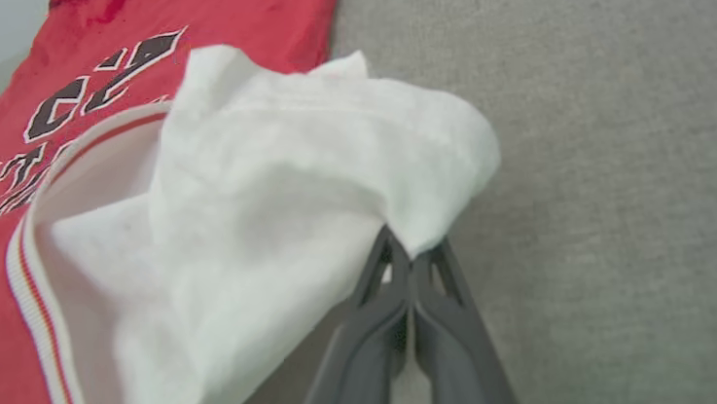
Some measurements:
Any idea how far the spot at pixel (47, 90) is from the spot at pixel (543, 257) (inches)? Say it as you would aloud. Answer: Fifteen inches.
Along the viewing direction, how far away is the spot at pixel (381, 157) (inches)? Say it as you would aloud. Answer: Four inches.
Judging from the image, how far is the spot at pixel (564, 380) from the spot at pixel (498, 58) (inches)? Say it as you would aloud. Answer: Five inches.
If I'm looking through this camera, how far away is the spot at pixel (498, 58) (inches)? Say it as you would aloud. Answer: Seven inches.
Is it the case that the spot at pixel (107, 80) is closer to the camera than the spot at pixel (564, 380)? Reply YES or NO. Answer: NO.
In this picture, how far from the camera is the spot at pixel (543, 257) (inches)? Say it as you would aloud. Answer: Six inches.
